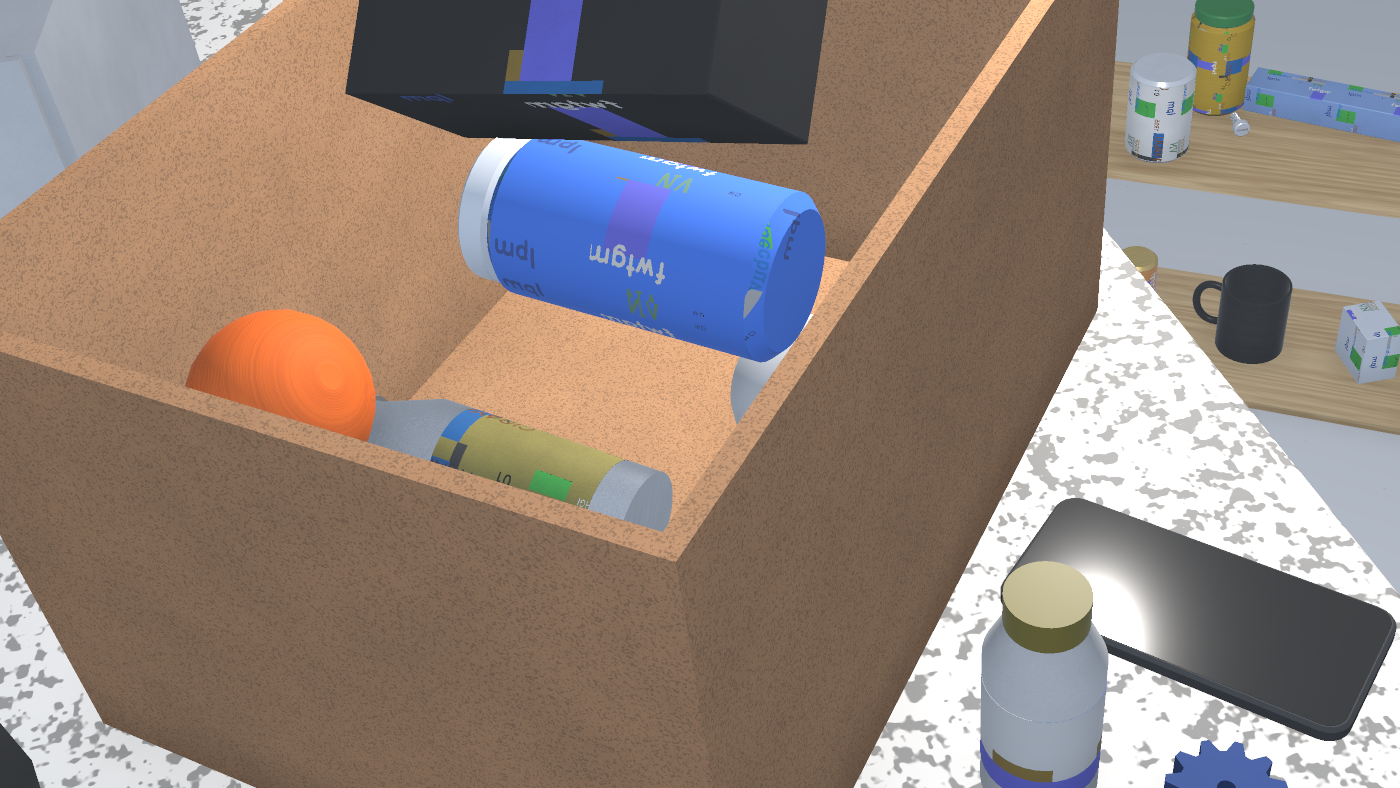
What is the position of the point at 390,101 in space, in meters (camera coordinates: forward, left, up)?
(0.679, 0.126, 0.119)

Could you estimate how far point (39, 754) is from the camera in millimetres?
685

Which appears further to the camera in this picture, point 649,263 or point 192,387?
point 649,263

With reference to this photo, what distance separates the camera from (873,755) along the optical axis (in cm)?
64.2

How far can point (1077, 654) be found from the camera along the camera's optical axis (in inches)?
22.09

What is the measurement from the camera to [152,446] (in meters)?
0.52

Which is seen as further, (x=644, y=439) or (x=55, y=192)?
(x=644, y=439)

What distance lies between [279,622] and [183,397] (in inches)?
3.78

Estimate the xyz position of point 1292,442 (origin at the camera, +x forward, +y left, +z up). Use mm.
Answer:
(2063, -735, -60)

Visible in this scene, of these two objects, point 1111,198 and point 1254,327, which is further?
point 1111,198

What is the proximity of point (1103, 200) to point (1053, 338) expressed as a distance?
76 millimetres

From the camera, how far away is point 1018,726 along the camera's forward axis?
0.58m

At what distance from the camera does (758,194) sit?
677 mm

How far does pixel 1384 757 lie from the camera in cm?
61.8

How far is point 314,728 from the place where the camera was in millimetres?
599

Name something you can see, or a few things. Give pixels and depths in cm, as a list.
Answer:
- bottle (1043, 683): 56.3 cm

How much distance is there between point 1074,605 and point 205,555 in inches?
11.40

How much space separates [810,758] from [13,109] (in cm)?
40.2
